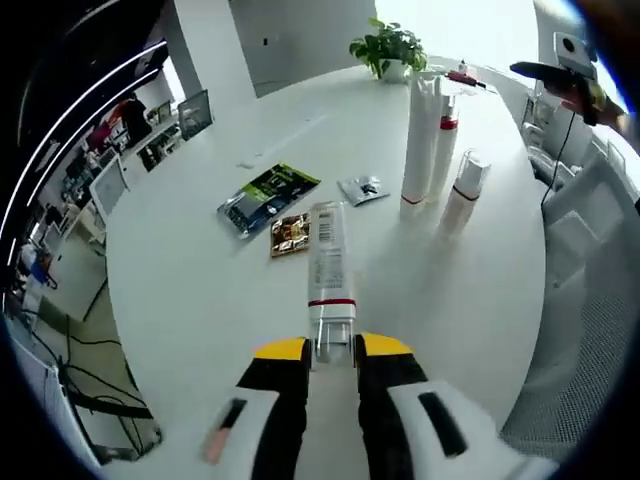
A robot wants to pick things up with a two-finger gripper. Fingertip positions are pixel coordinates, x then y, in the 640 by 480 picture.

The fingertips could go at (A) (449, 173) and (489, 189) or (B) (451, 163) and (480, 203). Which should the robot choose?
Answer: A

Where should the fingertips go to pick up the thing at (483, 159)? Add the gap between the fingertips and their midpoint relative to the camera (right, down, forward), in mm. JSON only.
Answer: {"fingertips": [[447, 172], [491, 193]], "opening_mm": 52, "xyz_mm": [146, -57, 169]}

